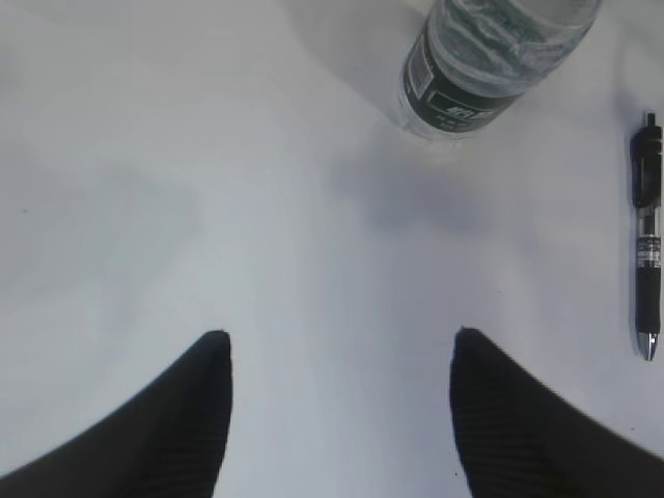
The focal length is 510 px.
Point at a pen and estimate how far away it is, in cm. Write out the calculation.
Position in the image: (646, 142)
Opposite edges: (646, 126), (646, 359)
Apparent span = 359 - 126 = 233 px
Actual span ≈ 13.2 cm
Distance from the camera = focal length · actual span / apparent span = 510 · 13.2 / 233 = 28.9 cm
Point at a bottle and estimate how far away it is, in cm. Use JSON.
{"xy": [480, 52], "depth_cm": 19.3}
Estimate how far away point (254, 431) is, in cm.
27.1
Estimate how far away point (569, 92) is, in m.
0.30
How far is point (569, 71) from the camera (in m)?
0.30
